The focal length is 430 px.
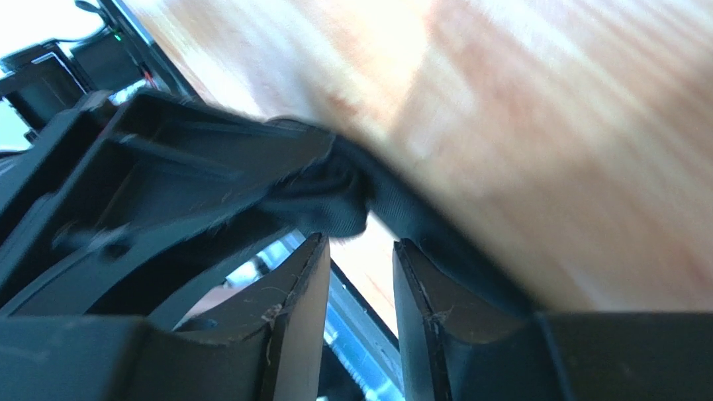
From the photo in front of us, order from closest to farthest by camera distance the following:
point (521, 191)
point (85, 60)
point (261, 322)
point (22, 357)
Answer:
point (22, 357) → point (261, 322) → point (521, 191) → point (85, 60)

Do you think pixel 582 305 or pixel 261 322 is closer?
pixel 261 322

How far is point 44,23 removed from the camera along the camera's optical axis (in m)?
0.522

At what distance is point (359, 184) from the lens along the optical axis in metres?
0.157

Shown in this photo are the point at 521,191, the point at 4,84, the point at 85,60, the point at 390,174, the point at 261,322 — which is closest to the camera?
the point at 261,322

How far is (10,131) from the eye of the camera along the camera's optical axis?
41.0 cm

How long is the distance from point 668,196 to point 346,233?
11.2 centimetres

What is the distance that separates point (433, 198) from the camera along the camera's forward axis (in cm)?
13.5

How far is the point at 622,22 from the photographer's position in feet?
0.190

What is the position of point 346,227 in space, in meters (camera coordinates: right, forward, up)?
(-0.004, 0.163, -0.010)

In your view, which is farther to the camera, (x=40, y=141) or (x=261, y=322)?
(x=40, y=141)

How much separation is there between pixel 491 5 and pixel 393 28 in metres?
0.031

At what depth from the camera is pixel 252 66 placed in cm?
20.8

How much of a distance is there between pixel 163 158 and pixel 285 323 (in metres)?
0.107

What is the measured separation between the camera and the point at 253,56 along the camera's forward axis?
0.649ft

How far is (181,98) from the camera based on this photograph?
0.168 meters

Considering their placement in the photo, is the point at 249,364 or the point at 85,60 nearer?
the point at 249,364

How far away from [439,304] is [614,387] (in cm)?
5.5

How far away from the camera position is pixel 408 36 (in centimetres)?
9.7

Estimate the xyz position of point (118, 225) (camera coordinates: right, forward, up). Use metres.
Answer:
(-0.081, 0.146, -0.008)

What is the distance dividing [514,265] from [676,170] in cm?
6.0

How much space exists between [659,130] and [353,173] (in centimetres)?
10.4

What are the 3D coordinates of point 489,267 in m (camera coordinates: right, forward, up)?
(0.040, 0.128, -0.020)
